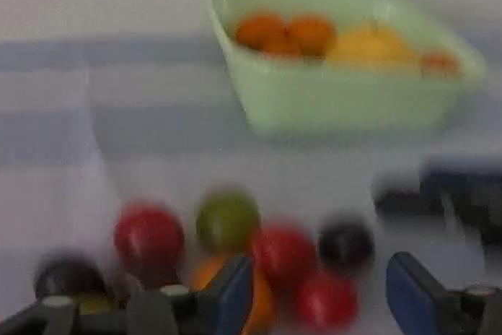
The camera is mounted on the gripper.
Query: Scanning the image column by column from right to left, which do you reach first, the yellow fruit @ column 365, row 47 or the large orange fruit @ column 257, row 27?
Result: the yellow fruit
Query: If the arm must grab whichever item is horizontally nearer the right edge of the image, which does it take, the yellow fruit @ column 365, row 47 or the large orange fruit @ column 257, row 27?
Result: the yellow fruit
